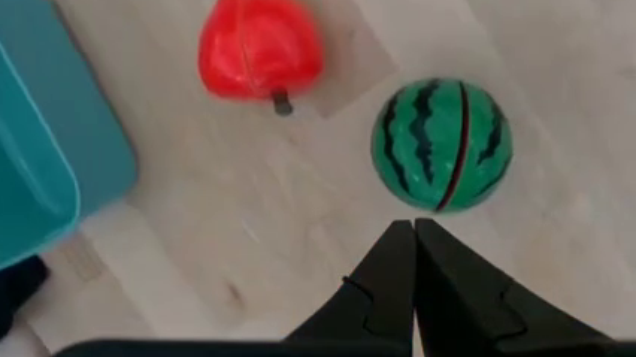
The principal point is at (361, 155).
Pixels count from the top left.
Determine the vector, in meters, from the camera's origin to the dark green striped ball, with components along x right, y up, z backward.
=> (0.031, 0.003, -0.192)
